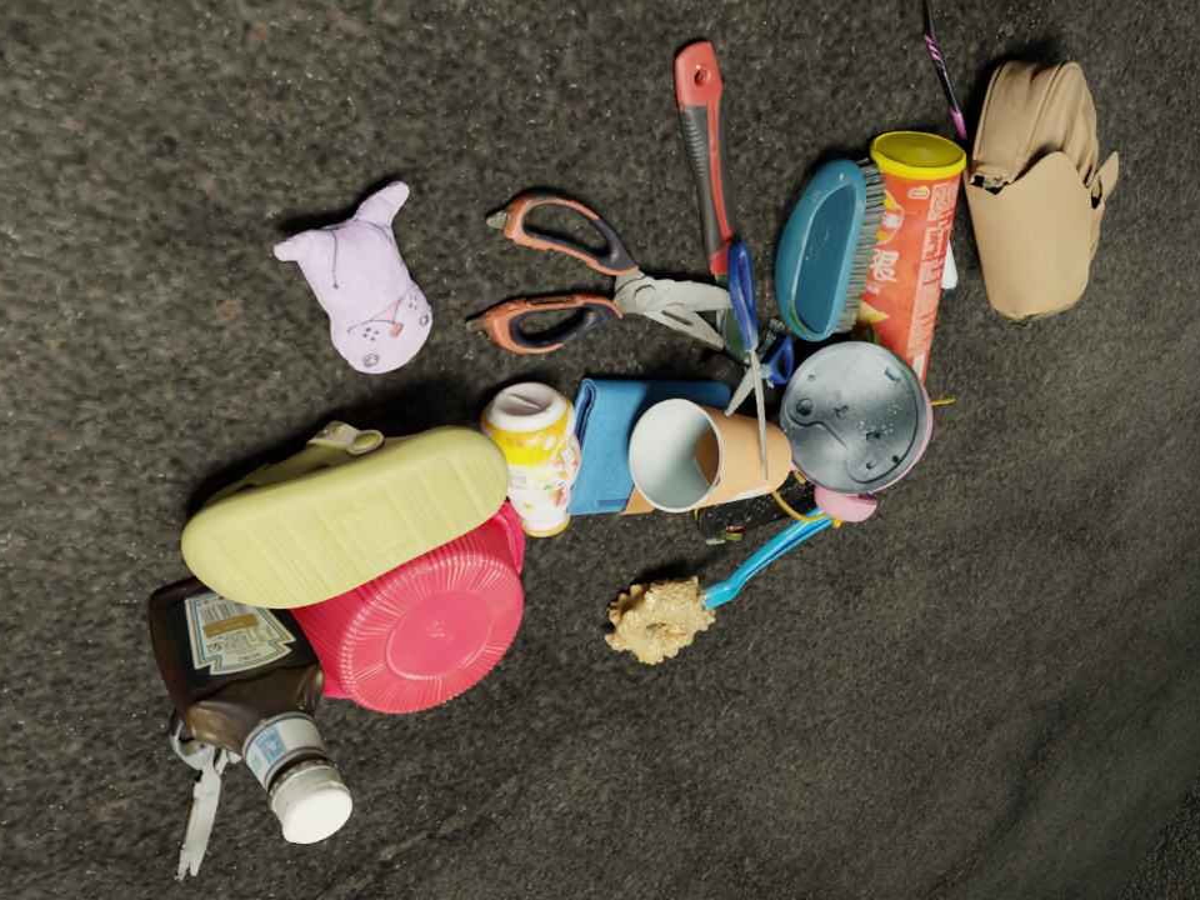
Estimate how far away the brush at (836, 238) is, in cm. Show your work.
Edge pixels: (849, 159), (802, 339)
Physical size across the line of sight ≈ 13.9 cm
Size in the image = √((849 - 802)² + (339 - 159)²) = 186 px
Focal length ≈ 1150 px
Distance from the camera = focal length × physical size / size in the image = 1150 × 13.9 / 186 = 85.9 cm
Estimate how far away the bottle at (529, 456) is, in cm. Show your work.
Edge pixels: (510, 385), (564, 529)
Physical size across the line of sight ≈ 10.5 cm
Size in the image = √((564 - 510)² + (529 - 385)²) = 154 px
Distance from the camera = focal length × physical size / size in the image = 1150 × 10.5 / 154 = 78.4 cm
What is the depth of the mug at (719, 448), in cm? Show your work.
Edge pixels: (628, 455), (792, 455)
Physical size across the line of sight ≈ 12.0 cm
Size in the image = 792 - 628 = 164 px
Distance from the camera = focal length × physical size / size in the image = 1150 × 12.0 / 164 = 84.1 cm
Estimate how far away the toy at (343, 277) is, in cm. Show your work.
Edge pixels: (328, 225), (403, 366)
Physical size across the line of sight ≈ 9.1 cm
Size in the image = √((403 - 328)² + (366 - 225)²) = 160 px
Distance from the camera = focal length × physical size / size in the image = 1150 × 9.1 / 160 = 65.4 cm
